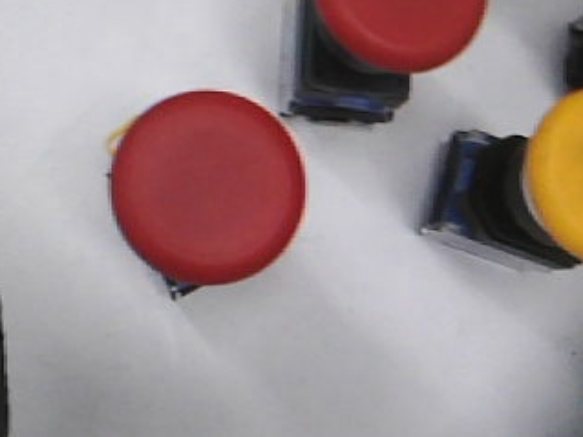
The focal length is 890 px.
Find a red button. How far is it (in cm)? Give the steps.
Location: (207, 169)
Endpoints: (110, 188), (304, 188)
Size in pixels = 304 - 110 = 194 px
Physical size ≈ 3.7 cm
Distance = focal length × physical size / size in pixels = 890 × 3.7 / 194 = 17.0 cm
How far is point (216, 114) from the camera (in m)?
0.176
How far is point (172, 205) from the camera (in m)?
0.171
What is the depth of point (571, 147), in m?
0.190
